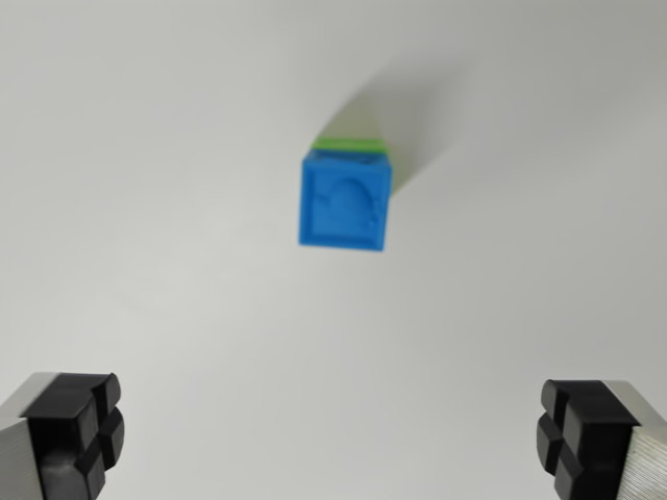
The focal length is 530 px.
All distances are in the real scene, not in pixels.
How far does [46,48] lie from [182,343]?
0.255 m

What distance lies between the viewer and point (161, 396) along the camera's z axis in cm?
48.1

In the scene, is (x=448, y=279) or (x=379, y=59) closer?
(x=379, y=59)

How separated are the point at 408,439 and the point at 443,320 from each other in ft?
0.402

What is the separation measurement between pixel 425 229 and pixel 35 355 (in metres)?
0.359

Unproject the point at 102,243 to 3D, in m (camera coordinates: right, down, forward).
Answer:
(-0.197, -0.007, 0.439)

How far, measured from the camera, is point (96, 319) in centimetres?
45.9

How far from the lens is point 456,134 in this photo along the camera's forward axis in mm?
409

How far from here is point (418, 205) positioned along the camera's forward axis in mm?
426

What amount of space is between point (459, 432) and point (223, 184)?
1.004ft

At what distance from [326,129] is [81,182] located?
0.657 feet

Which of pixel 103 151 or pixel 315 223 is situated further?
pixel 103 151

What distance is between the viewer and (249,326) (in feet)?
1.506

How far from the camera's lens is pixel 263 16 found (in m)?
0.386

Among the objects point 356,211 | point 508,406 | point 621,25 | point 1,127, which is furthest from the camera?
point 508,406

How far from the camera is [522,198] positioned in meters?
0.423

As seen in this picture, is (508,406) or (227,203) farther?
(508,406)

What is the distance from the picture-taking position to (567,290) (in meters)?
0.445

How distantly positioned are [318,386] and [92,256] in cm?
22.3

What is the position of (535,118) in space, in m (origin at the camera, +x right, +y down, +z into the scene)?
(0.148, -0.102, 0.405)

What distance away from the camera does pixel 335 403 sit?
18.90 inches

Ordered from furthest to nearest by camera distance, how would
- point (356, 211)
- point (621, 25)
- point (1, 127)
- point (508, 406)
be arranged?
point (508, 406) → point (1, 127) → point (621, 25) → point (356, 211)

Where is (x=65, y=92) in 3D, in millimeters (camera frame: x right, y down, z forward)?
(-210, -121, 403)
